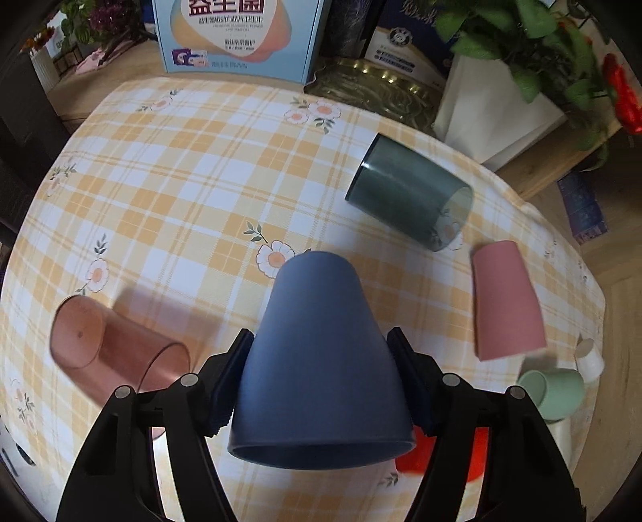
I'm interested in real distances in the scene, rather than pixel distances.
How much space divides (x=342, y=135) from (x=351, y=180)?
0.064m

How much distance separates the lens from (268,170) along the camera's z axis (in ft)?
0.696

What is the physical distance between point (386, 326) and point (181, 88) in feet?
1.253

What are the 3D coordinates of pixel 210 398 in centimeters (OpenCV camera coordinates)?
(-3.6, 4.4, 6.8)

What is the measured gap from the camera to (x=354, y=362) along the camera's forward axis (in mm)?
81

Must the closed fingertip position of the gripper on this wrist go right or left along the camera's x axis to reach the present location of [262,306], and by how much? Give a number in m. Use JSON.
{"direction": "left", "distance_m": 0.042}

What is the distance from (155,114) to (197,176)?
0.141 meters

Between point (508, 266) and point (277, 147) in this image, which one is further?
point (277, 147)

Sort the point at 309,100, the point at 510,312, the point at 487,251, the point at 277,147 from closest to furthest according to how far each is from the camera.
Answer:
the point at 510,312 → the point at 487,251 → the point at 277,147 → the point at 309,100

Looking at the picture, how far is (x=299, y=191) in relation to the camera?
0.211m

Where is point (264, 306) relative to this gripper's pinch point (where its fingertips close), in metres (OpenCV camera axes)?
(-0.040, -0.005, 0.047)

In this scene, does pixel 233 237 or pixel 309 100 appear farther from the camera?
pixel 309 100

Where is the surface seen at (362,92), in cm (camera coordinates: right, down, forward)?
(6.9, -27.9, 32.1)

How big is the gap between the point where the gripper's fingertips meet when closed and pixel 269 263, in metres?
0.078

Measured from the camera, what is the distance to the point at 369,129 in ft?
0.837

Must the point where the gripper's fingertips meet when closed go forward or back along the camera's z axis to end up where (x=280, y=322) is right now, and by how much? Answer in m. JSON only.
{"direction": "back", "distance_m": 0.030}

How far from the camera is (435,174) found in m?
0.166

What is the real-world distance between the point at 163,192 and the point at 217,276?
0.329 ft

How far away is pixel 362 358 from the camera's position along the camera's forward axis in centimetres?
8.4

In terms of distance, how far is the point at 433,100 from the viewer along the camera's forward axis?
355mm

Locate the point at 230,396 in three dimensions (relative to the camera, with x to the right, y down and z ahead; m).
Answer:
(-0.033, 0.049, 0.080)

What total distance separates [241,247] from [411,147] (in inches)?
8.87

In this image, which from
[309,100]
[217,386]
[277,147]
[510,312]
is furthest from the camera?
[309,100]

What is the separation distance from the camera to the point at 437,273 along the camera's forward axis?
0.705 ft

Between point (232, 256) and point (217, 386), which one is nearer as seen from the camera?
point (217, 386)

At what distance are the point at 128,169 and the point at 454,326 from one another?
1.191 feet

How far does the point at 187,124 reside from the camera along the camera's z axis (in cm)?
21.4
